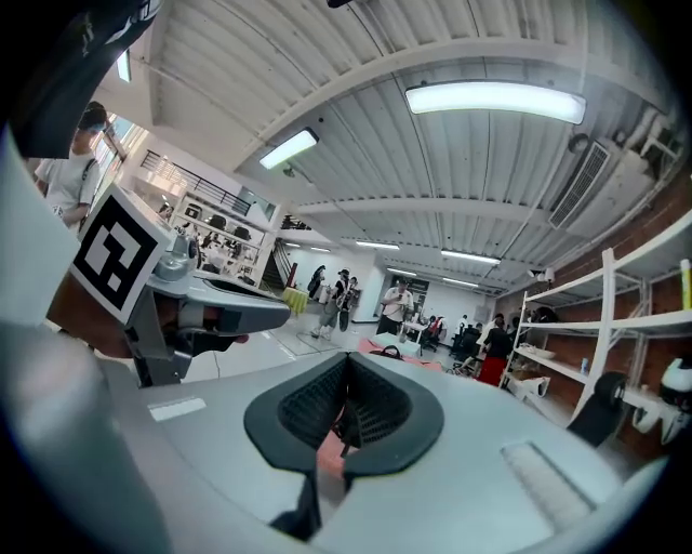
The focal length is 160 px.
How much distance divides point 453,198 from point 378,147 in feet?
4.34

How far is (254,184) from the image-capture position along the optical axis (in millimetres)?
3230

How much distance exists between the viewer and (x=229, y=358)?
1.54 m

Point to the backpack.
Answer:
(346, 416)

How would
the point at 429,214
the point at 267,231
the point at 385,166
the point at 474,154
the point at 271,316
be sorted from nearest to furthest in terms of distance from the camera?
the point at 271,316 < the point at 474,154 < the point at 385,166 < the point at 429,214 < the point at 267,231

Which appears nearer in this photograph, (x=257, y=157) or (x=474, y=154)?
(x=474, y=154)

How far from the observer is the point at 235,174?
2.83m

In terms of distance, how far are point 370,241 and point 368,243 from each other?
89 mm

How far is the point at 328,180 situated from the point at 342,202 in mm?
651

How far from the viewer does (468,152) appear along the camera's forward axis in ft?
4.20

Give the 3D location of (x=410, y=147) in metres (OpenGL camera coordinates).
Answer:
(0.729, 1.463, -1.567)

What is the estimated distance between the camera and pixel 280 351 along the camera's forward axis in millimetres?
2228

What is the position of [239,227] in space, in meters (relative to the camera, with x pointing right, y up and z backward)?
(-2.244, 0.935, -2.964)

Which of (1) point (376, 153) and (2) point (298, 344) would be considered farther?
(2) point (298, 344)

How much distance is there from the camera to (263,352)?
2.01 metres

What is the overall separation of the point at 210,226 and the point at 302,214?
7.969ft

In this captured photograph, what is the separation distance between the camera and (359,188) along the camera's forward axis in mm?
2735

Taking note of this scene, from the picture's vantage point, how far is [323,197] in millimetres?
3417
